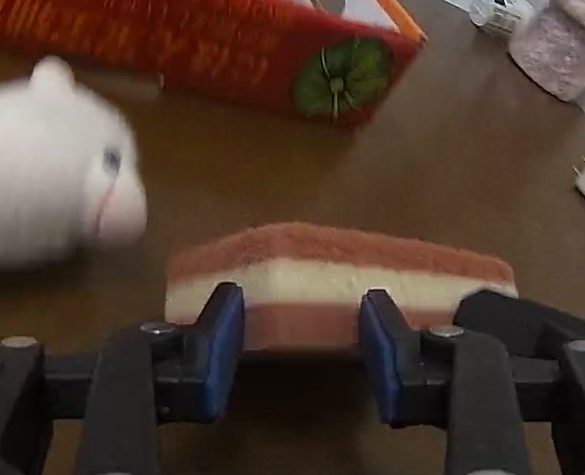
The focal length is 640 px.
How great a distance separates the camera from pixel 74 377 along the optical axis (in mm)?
97

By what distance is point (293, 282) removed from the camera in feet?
0.48

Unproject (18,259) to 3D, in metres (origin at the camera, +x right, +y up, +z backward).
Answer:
(-0.080, -0.008, -0.176)

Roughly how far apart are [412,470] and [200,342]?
148 millimetres

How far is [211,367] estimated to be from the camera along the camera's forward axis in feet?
0.34

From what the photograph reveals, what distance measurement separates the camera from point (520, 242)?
1.310 feet

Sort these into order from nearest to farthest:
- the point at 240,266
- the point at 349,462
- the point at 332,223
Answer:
1. the point at 240,266
2. the point at 349,462
3. the point at 332,223

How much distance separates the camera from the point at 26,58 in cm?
27.1

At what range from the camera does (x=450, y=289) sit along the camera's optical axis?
0.567 feet

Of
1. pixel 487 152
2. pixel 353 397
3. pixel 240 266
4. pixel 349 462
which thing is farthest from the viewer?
pixel 487 152

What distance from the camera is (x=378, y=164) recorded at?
1.229 ft

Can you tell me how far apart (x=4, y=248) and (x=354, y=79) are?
23.4 centimetres

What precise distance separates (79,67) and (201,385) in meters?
0.23

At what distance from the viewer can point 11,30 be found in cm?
25.7

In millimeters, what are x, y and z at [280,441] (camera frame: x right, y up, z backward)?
(-4, -69, -209)

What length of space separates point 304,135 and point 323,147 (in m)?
0.01

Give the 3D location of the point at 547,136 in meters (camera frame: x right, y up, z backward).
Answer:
(0.252, 0.095, -0.597)

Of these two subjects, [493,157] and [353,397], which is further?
[493,157]

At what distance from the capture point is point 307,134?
357 millimetres

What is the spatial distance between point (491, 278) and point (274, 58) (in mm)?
184

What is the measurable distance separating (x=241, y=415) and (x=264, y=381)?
18mm
